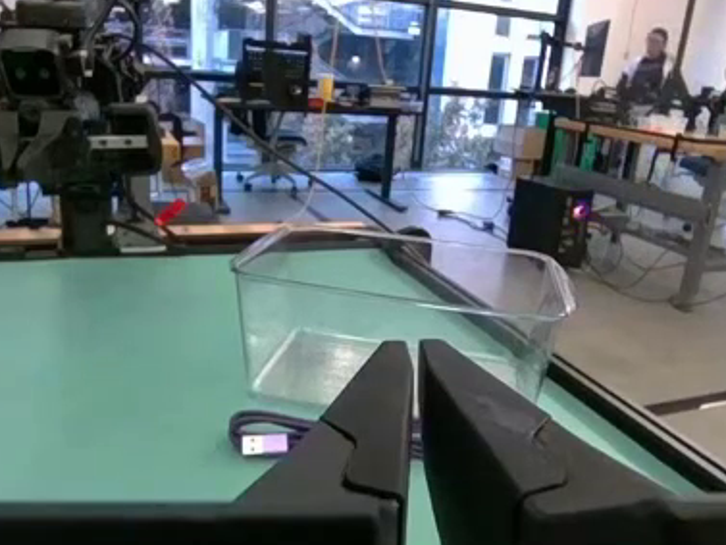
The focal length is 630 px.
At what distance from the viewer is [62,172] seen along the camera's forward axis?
1.625ft

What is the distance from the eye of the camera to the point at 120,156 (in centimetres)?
53.0

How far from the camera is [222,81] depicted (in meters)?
4.219

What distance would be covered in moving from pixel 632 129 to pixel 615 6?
6.858 feet

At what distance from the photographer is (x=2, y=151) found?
46.9 cm

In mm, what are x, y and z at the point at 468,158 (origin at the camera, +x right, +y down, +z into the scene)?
(867, -931, 5136)

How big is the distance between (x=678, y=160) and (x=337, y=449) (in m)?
3.909

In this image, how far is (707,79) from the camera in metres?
3.673

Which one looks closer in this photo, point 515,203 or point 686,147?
point 686,147

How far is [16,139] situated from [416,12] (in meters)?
4.710

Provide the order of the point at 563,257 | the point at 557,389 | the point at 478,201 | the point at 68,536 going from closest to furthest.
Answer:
1. the point at 68,536
2. the point at 557,389
3. the point at 563,257
4. the point at 478,201

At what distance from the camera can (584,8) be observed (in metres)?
4.828

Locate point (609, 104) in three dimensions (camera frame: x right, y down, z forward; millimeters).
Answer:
(1401, -953, 3543)

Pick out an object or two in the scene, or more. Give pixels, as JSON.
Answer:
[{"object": "clear box", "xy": [397, 320]}]

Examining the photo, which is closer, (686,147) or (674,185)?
(686,147)

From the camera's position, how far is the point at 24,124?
492mm

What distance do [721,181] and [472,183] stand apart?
2.264 m

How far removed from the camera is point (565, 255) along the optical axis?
348.9 centimetres
